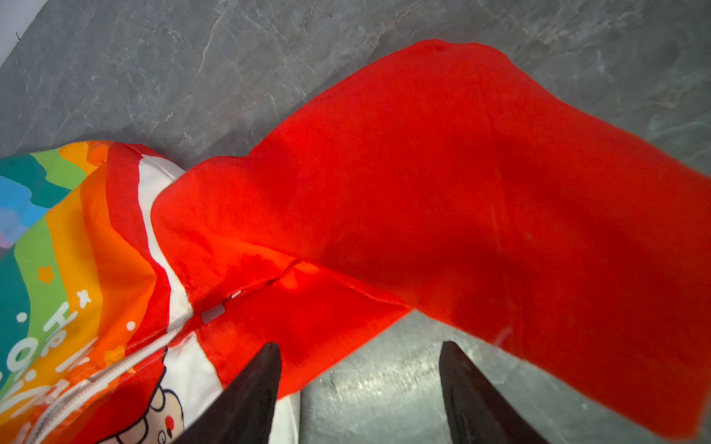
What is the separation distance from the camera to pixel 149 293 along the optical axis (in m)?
0.240

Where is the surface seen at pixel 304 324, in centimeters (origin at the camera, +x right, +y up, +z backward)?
(-3.6, -6.9, -16.5)

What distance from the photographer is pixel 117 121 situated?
26.0 cm

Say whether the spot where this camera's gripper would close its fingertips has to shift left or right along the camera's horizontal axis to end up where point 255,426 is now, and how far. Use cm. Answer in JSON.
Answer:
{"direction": "left", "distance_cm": 3.1}

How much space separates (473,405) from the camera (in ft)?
0.226

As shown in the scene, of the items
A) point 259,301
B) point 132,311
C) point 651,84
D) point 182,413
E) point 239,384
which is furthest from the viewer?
point 132,311

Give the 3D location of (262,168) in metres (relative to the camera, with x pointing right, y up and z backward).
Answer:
(-0.062, 0.027, -0.161)

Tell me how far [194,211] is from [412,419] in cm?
21.2

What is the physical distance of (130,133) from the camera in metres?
0.255

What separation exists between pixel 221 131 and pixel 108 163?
0.334 ft

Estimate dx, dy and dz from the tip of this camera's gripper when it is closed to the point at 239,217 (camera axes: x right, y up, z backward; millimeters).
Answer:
(-76, 48, -65)

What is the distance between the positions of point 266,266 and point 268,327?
0.144 feet

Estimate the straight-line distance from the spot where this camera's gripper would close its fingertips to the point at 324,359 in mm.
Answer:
69

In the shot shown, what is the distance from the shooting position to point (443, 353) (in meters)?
0.092

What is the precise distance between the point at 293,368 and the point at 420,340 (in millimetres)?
87

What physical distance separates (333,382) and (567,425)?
15.5 cm

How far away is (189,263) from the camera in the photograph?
21.2cm

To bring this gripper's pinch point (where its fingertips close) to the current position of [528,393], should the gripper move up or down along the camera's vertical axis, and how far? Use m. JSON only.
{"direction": "down", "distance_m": 0.056}

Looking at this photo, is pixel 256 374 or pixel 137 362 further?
pixel 137 362

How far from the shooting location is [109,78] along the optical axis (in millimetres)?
260

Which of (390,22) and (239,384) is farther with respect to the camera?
(390,22)

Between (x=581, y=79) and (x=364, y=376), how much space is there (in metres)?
0.228

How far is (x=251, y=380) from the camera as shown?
0.071 m

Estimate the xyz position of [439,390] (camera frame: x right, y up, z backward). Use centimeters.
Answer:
(5.5, -11.5, -17.4)

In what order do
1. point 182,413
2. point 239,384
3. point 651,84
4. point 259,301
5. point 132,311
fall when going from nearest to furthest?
1. point 239,384
2. point 651,84
3. point 259,301
4. point 182,413
5. point 132,311

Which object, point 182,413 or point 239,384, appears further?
point 182,413

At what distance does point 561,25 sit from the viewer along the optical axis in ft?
0.462
